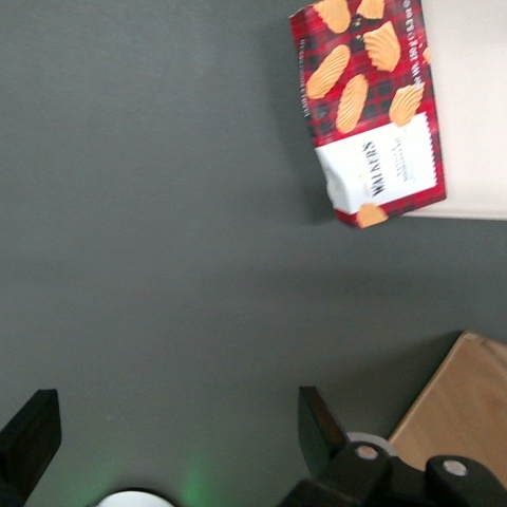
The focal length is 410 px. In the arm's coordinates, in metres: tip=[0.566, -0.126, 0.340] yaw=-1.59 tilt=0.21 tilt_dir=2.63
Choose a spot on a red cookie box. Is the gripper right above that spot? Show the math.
Red cookie box: at (369, 105)
Going straight down, the gripper lands at: (222, 204)
Gap right in the image ≈ 0.139 m
Gap up in the image ≈ 0.108 m
Image right, in the arm's axes = (cos(yaw), sin(yaw)) = (cos(-1.59), sin(-1.59)) = (-0.019, -1.000)
Image up, in the arm's axes = (-sin(yaw), cos(yaw)) = (1.000, -0.019)
Move = gap right × image right + gap up × image up = 0.139 × (-0.019, -1.000) + 0.108 × (1.000, -0.019) = (0.105, -0.141) m
New position = tip + move = (0.566, -0.126) + (0.105, -0.141) = (0.671, -0.267) m
Length of the move = √(0.105² + (-0.141)²) = 0.176 m
Lined up (within 0.02 m)? 0.176 ≥ 0.02, so no
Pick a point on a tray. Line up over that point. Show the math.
Tray: at (488, 105)
Going straight down, the gripper lands at: (222, 204)
Gap right in the image ≈ 0.265 m
Gap up in the image ≈ 0.107 m
Image right, in the arm's axes = (cos(yaw), sin(yaw)) = (cos(-1.59), sin(-1.59)) = (-0.019, -1.000)
Image up, in the arm's axes = (-sin(yaw), cos(yaw)) = (1.000, -0.019)
Move = gap right × image right + gap up × image up = 0.265 × (-0.019, -1.000) + 0.107 × (1.000, -0.019) = (0.102, -0.267) m
New position = tip + move = (0.566, -0.126) + (0.102, -0.267) = (0.668, -0.393) m
Length of the move = √(0.102² + (-0.267)²) = 0.286 m
Lined up before moving (within 0.02 m)? 0.286 ≥ 0.02, so no
